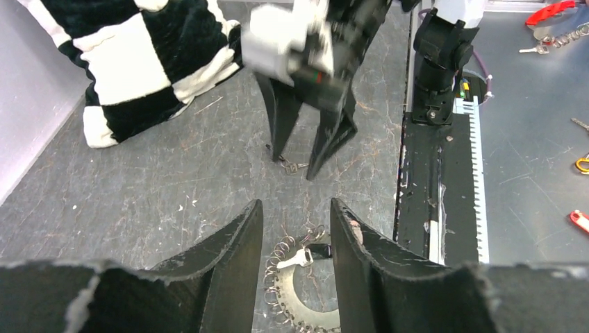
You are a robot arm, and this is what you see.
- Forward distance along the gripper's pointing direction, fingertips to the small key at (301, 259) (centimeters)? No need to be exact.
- Looks like 10 cm.
